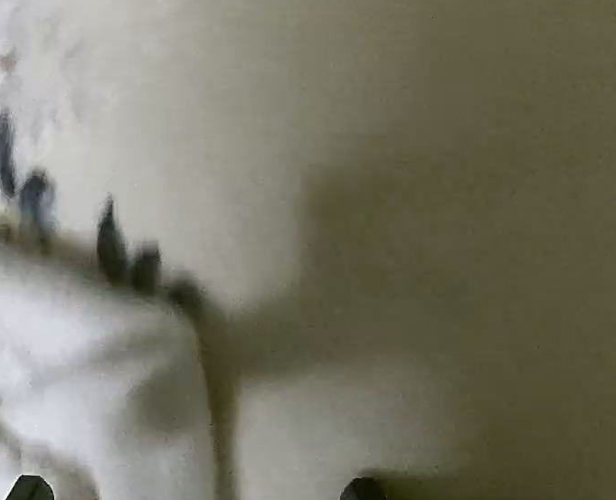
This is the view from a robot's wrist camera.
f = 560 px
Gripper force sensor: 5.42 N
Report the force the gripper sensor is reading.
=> The gripper force sensor reads 5.42 N.
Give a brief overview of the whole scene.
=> A blurry close view shows a whitish object at the lower left with a brownish edge, and several small dark shapes along its top. Behind it is a plain beige-grey surface, with a broad shadow falling across it. Two dark tips poke in at the bottom of the photo.
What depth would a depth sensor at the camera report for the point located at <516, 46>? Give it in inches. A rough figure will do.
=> 4
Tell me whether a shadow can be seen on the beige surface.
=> Yes, a broad one
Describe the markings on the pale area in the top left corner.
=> faint, blurry mottled patches
